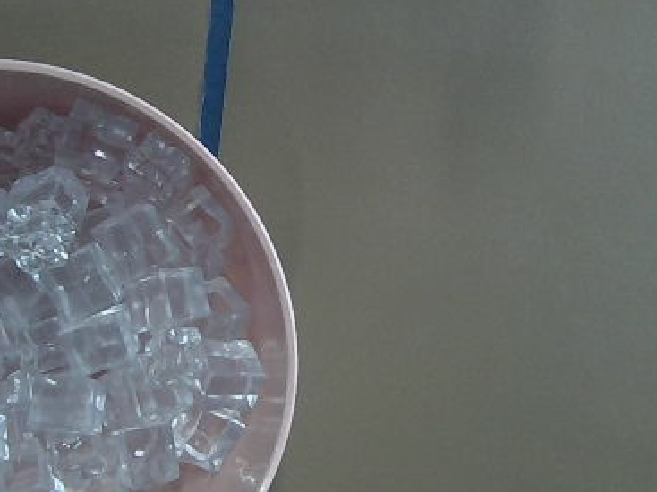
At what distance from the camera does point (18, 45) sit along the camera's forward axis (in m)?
0.35

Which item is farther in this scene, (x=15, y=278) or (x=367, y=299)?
(x=367, y=299)

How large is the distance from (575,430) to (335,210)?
151 millimetres

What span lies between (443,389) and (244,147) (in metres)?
0.14

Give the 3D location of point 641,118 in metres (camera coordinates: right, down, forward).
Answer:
(0.140, -0.057, 0.379)

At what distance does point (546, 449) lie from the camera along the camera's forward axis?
1.276 feet

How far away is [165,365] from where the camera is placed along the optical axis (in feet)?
1.03

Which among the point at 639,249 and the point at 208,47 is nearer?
the point at 208,47

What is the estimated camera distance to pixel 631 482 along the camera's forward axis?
1.291ft

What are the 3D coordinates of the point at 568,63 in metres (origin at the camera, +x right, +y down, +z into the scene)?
(0.106, -0.081, 0.374)

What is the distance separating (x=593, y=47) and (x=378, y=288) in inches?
5.64

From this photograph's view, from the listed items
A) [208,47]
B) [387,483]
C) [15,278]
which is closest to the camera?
[15,278]

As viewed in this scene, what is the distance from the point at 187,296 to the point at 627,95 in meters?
0.21

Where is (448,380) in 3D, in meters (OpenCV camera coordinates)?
(0.055, 0.061, 0.382)

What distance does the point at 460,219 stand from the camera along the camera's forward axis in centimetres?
37.6

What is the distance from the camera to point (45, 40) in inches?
13.97

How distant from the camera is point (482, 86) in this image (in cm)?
37.2

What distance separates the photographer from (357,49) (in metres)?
0.37

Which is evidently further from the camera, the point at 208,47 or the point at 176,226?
the point at 208,47

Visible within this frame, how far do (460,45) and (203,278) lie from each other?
0.511 feet

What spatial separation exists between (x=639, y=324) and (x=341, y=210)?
0.483 feet

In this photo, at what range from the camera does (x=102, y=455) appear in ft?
1.05

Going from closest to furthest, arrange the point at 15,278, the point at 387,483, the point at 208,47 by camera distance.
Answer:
the point at 15,278 < the point at 208,47 < the point at 387,483
